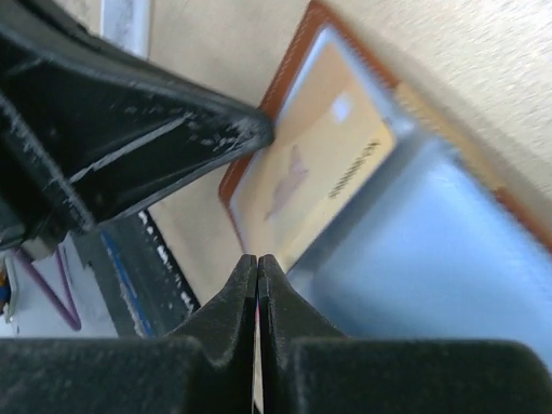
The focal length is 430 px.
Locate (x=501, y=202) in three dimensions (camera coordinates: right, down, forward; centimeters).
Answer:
(5.6, -0.1, 10.6)

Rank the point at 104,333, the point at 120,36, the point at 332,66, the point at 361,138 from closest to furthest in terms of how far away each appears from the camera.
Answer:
the point at 361,138 < the point at 332,66 < the point at 120,36 < the point at 104,333

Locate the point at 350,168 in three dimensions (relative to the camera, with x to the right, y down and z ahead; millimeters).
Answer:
(23, -12, 132)

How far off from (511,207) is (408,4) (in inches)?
2.78

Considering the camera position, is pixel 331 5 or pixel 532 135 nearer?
pixel 532 135

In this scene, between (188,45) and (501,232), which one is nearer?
(501,232)

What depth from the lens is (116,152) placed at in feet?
0.52

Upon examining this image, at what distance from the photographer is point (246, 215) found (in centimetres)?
19.8

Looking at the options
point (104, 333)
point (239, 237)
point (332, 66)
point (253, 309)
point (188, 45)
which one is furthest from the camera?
point (104, 333)

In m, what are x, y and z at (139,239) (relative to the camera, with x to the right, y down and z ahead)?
(-0.097, 0.023, 0.299)

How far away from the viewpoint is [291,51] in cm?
17.3

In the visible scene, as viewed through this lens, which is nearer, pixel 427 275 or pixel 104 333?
pixel 427 275

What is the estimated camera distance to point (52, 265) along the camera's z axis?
1.564ft

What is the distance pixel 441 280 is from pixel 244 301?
0.05 meters

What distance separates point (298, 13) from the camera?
0.557ft

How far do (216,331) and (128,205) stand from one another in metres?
0.10

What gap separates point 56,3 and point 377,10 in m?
0.12

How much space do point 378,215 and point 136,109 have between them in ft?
0.32

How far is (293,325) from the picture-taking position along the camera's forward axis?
8.4cm

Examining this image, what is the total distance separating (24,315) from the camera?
64.6 cm

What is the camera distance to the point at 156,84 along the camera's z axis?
0.499 ft

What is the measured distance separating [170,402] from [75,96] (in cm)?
14.5

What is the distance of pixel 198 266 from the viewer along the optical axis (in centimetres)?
24.7
